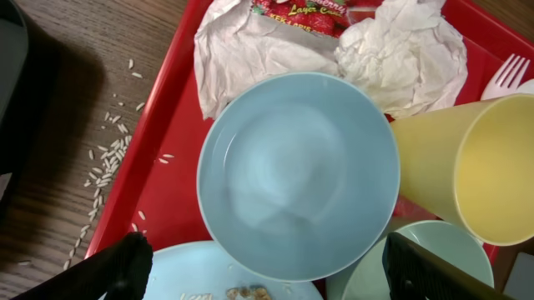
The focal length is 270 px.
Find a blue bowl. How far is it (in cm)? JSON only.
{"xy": [297, 174], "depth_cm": 19.7}
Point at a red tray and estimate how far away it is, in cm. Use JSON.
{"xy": [170, 125], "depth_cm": 17.9}
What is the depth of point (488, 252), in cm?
23.2
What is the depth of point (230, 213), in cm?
18.4
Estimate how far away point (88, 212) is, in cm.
17.6
